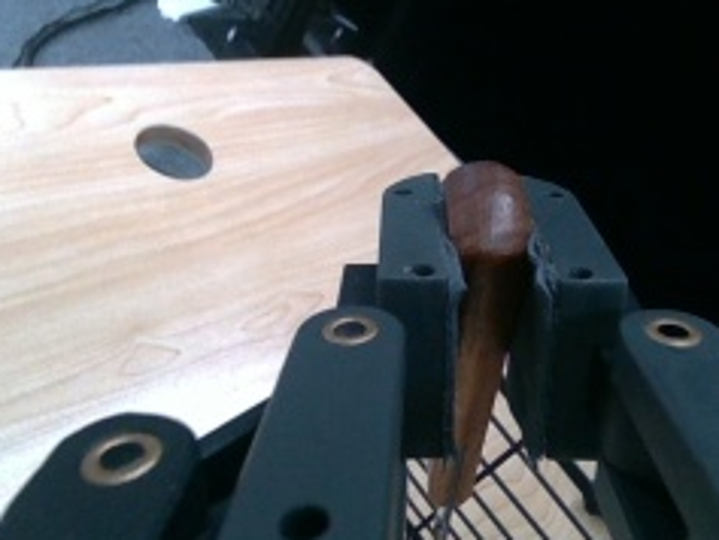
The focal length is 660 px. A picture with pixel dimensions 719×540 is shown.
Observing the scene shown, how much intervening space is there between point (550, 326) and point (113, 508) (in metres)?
0.05

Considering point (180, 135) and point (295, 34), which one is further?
point (295, 34)

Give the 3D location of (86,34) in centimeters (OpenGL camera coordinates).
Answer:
(-59.3, 51.7, -148.9)

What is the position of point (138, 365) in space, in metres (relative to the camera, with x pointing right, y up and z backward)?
(-0.107, -0.046, -0.336)

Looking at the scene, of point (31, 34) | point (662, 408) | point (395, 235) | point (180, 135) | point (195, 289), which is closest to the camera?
point (662, 408)

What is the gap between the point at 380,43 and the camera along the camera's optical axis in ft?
5.19

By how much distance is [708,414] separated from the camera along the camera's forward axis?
60 mm

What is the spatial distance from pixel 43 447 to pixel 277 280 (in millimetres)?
156

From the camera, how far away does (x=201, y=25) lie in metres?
1.69

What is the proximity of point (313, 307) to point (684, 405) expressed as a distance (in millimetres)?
351

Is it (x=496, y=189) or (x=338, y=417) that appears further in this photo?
(x=496, y=189)

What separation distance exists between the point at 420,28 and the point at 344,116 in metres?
1.04

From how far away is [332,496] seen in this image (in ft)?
0.18

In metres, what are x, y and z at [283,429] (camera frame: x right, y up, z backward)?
(-0.007, -0.014, -0.062)

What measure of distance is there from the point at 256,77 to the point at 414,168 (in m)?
0.15

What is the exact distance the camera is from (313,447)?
59mm

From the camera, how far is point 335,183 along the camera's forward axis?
0.49 m

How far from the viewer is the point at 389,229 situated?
96mm

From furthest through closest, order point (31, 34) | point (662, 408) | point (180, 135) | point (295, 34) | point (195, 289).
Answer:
point (295, 34), point (31, 34), point (180, 135), point (195, 289), point (662, 408)

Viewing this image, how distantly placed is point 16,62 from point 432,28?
854mm

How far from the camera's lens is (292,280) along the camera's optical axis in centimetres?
41.4

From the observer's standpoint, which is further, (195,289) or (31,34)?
(31,34)

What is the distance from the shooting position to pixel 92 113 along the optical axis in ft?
1.42
